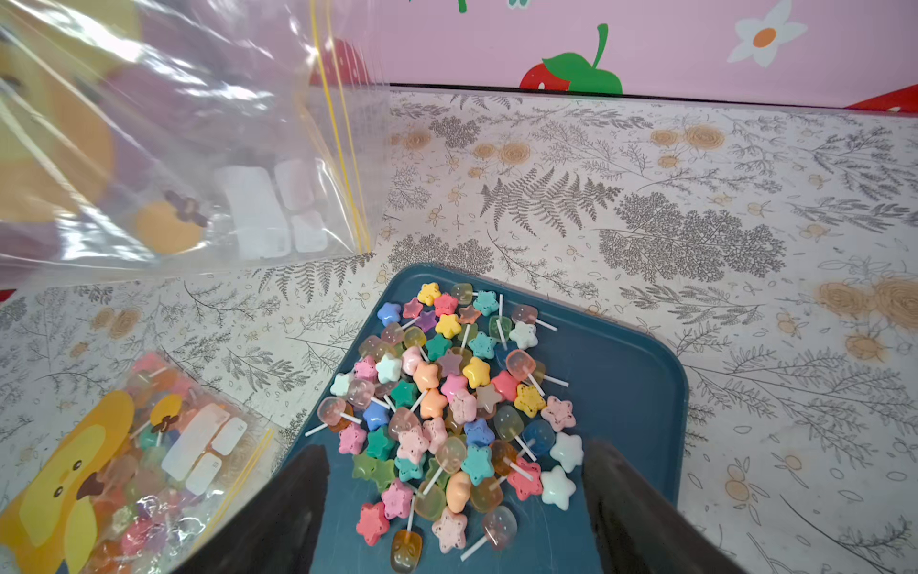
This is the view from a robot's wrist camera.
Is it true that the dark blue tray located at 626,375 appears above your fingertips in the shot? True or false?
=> true
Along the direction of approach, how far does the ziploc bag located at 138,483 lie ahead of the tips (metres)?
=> around 0.110 metres
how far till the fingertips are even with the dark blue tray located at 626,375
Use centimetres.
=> around 13.9 centimetres
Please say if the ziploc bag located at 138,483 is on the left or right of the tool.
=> left
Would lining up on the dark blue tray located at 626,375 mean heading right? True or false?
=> true
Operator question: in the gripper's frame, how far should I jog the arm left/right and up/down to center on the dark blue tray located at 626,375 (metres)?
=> 0.138 metres to the right, then 0.091 metres down
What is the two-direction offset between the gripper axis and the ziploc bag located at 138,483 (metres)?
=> 0.273 metres to the left, then 0.181 metres down
